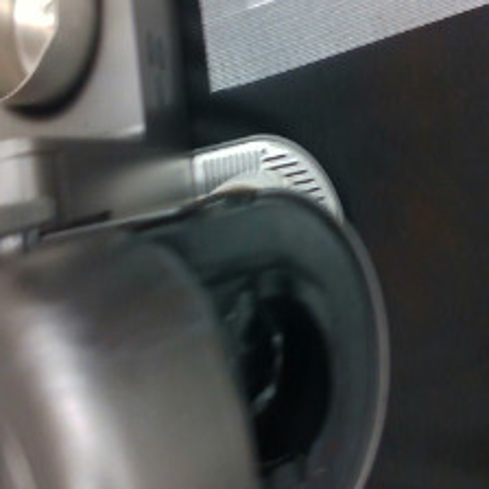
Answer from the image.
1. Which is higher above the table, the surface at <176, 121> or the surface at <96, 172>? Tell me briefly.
Of the surface at <176, 121> and the surface at <96, 172>, the surface at <96, 172> is higher.
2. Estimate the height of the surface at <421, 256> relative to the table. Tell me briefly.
The surface at <421, 256> is 0.000 m above the table.
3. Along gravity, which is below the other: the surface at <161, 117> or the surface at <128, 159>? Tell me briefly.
Of the surface at <161, 117> and the surface at <128, 159>, the surface at <161, 117> is lower.
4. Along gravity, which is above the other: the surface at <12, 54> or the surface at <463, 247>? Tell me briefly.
The one that's higher is the surface at <12, 54>.
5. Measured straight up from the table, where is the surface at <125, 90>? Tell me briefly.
The surface at <125, 90> is 0.132 m above the table.
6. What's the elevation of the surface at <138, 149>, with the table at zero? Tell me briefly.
Relative to the table, the height of the surface at <138, 149> is 0.145 m.
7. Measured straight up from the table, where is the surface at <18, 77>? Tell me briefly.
Measured up from the table, the surface at <18, 77> is at 0.090 m.
